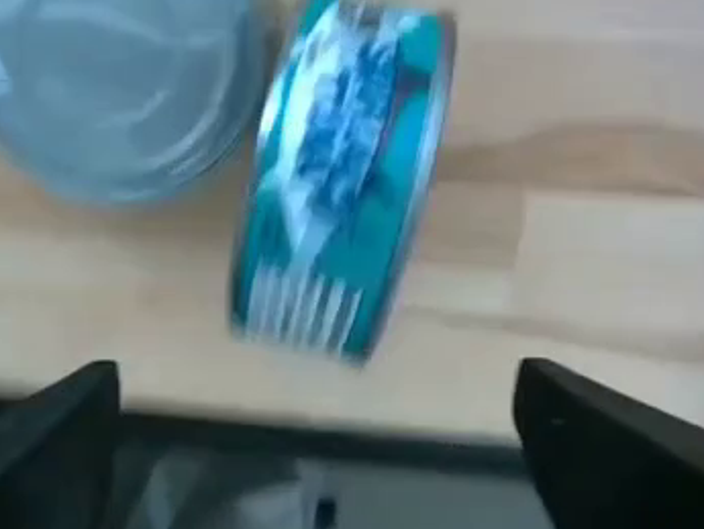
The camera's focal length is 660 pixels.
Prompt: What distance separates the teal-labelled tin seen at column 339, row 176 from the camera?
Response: approx. 4.8 in

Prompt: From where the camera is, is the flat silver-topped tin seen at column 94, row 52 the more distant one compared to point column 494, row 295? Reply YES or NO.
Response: NO

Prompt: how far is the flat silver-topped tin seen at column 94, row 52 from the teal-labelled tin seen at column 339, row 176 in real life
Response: approx. 3.3 in

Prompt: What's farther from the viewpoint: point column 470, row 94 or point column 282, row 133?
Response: point column 470, row 94

